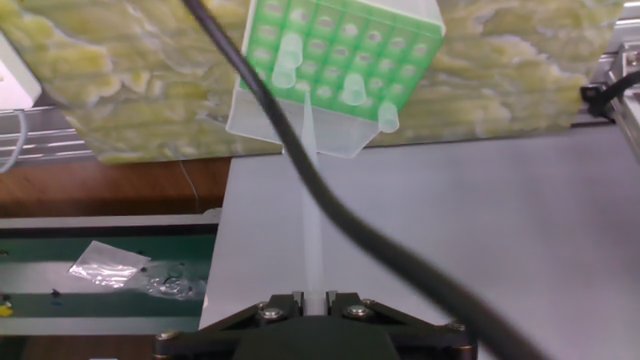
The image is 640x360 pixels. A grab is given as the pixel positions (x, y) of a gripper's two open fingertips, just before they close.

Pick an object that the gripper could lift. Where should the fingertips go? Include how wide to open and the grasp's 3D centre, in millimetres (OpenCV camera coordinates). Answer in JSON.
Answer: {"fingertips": [[271, 96], [307, 15]], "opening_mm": 69, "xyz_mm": [-23, -77, 298]}

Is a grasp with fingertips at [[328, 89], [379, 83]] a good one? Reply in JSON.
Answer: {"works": true}

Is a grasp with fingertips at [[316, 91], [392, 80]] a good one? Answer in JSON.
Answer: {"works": true}

